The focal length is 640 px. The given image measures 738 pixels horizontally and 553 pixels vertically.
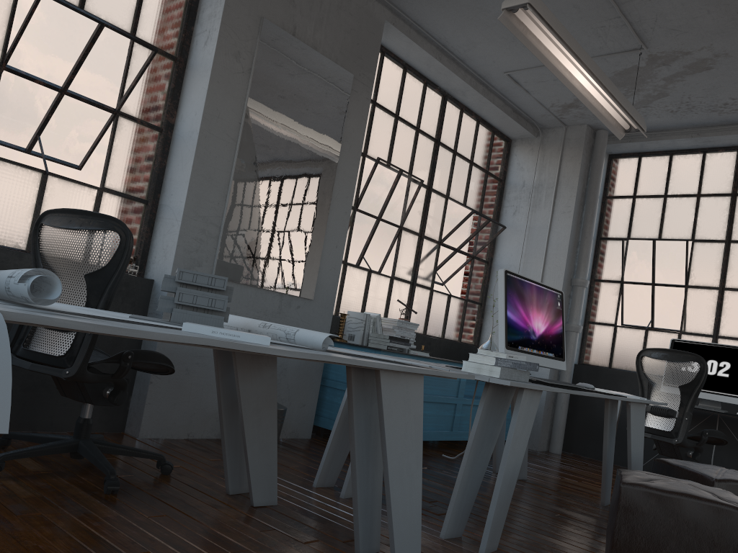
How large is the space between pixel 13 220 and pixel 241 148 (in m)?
1.32

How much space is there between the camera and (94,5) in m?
3.52

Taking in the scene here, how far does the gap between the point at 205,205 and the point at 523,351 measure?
79.1 inches

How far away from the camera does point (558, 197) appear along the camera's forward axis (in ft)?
21.1

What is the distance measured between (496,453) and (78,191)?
10.3ft

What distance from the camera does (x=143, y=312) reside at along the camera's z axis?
3714 millimetres

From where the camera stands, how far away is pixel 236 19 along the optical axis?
12.6 ft

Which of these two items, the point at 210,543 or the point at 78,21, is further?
the point at 78,21

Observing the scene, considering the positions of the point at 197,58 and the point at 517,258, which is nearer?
the point at 197,58

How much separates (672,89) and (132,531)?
5.25 m

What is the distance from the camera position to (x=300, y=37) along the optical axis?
4.22m

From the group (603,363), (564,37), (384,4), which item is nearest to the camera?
(564,37)

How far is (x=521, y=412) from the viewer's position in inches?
106

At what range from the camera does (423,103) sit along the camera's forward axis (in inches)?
226

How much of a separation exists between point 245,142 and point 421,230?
7.63 ft

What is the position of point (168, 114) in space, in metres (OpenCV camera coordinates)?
(-1.22, -1.09, 3.87)

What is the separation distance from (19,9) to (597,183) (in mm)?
31194

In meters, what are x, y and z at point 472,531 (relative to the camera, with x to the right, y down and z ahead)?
(0.46, 1.06, 2.85)

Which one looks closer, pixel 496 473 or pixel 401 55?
pixel 496 473

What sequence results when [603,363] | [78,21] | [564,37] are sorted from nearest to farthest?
[78,21], [564,37], [603,363]

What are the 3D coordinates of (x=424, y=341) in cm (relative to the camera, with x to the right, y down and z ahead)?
(50, 43, 579)

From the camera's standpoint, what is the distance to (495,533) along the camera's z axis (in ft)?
8.53

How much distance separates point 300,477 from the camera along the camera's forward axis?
11.0 ft
